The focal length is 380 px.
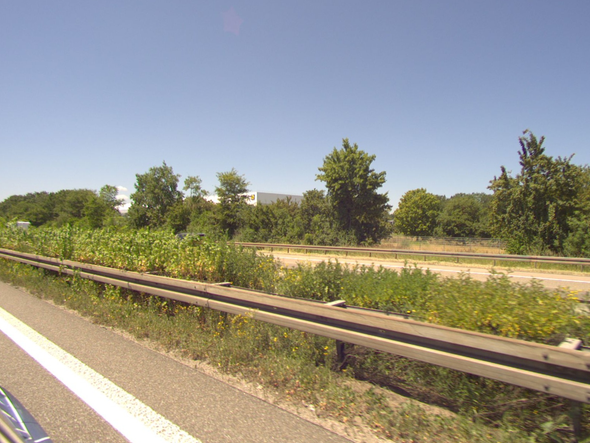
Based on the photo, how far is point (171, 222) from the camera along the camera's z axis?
1927 inches

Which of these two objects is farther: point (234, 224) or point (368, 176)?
point (234, 224)

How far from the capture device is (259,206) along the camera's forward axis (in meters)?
38.1

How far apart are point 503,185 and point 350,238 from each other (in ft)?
38.2

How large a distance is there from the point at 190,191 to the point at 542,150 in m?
39.9

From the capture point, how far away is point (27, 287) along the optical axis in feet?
29.8

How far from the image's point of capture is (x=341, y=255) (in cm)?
2989

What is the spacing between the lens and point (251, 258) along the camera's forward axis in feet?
21.0

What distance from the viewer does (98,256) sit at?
7.41 metres

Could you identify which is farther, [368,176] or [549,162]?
[368,176]

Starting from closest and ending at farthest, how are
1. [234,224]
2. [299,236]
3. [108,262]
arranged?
[108,262], [299,236], [234,224]

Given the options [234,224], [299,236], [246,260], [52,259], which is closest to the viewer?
[246,260]

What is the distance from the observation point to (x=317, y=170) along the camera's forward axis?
31.0 metres

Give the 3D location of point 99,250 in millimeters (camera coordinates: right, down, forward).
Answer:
(-3874, 563, 7674)

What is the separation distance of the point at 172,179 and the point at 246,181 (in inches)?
670

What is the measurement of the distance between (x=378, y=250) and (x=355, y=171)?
7.49 meters

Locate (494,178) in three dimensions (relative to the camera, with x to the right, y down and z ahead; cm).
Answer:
(1311, -276, 2424)

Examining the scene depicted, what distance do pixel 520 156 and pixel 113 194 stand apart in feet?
224

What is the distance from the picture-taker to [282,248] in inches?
1231

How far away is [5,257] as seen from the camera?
12.9m

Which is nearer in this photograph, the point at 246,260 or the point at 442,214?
the point at 246,260

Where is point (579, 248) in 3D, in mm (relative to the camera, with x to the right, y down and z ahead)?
(15409, 1423, 19838)

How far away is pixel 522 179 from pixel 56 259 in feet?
80.4
